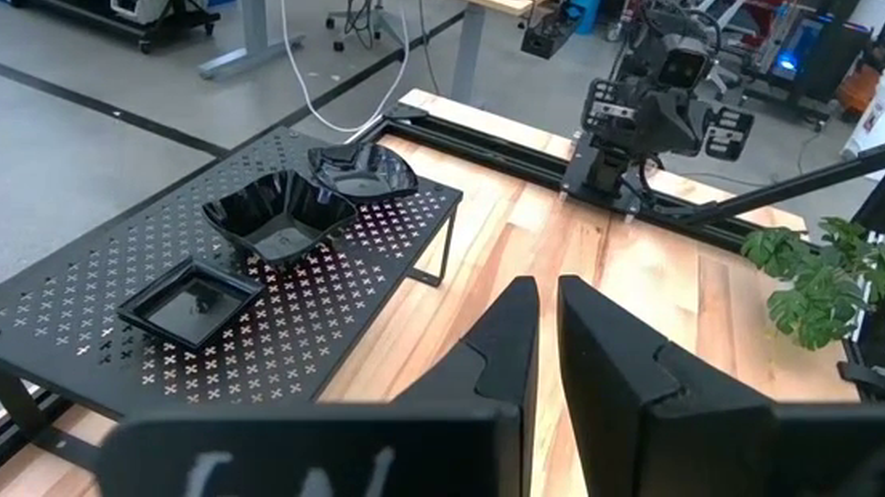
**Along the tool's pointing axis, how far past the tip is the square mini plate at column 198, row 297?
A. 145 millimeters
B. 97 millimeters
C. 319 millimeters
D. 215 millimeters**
D

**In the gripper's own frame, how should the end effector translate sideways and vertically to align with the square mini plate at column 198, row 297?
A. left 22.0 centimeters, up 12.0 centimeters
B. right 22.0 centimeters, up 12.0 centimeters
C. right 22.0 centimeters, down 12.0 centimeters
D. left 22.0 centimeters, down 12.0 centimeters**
D

